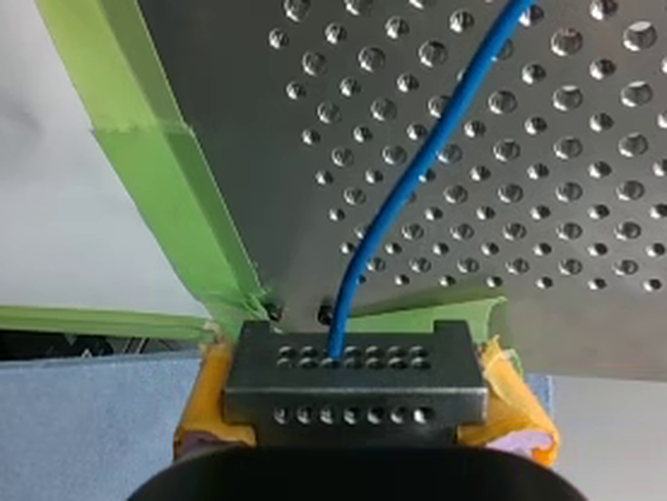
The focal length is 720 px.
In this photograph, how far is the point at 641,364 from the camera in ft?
1.068

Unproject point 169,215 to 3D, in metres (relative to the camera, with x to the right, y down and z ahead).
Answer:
(-0.073, -0.016, 0.326)

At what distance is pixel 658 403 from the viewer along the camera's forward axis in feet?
1.174

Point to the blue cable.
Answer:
(420,157)

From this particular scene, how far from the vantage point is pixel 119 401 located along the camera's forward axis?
0.437 meters

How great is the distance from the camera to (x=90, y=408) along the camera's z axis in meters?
0.444

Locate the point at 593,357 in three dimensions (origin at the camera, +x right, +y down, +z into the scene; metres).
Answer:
(0.119, 0.049, 0.330)

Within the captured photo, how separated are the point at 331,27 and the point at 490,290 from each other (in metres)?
0.135

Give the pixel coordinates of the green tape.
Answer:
(143, 140)

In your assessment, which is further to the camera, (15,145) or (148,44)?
(15,145)

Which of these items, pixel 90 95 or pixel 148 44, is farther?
pixel 90 95

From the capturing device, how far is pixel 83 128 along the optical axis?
297 mm

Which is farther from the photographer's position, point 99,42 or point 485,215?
point 485,215

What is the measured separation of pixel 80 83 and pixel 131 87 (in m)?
0.021

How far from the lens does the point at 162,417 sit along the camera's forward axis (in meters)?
0.441

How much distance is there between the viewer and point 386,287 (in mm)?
327

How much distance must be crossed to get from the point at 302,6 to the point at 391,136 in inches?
2.20

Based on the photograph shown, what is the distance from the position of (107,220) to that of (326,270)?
0.347 ft

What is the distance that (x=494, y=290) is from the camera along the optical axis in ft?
1.019
